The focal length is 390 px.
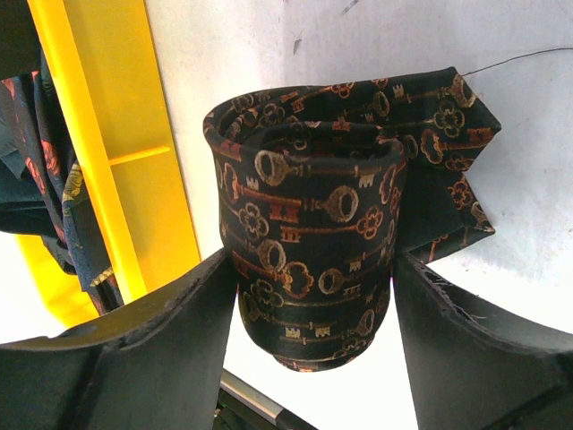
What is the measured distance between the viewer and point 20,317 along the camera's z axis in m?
0.498

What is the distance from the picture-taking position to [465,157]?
4.94 inches

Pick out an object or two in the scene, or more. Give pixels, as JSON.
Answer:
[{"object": "rolled tie", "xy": [311, 241]}]

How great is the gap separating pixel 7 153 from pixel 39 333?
0.319m

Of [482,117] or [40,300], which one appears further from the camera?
[40,300]

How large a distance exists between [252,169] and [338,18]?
8.6 cm

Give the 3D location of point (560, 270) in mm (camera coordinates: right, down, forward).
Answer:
(96, 20, 126)

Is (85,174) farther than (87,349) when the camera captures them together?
Yes

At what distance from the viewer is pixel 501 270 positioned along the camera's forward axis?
0.140m

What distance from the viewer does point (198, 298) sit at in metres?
0.106

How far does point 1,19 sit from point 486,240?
0.251m

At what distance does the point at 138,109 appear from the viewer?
0.768ft

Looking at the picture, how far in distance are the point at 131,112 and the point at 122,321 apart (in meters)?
0.176

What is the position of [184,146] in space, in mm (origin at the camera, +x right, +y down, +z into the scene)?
(-65, -44, 256)

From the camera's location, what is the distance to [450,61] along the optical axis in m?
0.128

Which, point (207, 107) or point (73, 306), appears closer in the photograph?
point (207, 107)

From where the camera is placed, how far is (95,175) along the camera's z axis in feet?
0.695

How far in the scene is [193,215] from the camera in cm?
27.7
